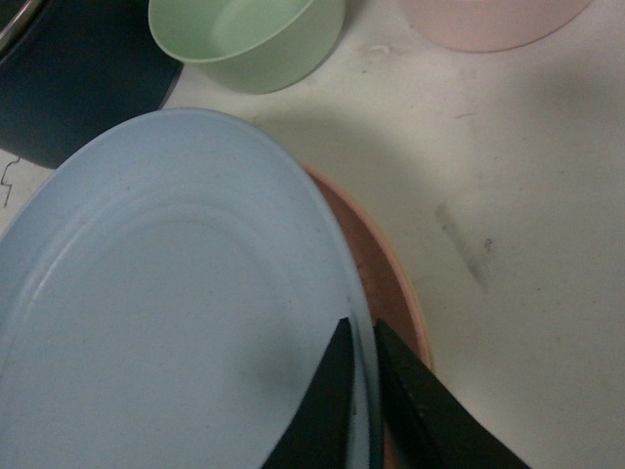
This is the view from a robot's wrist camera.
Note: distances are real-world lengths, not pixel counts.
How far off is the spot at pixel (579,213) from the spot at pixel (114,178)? It comes to 19.8 cm.
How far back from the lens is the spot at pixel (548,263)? I'd say 15.5 cm.
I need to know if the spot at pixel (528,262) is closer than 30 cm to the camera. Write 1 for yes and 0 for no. 1
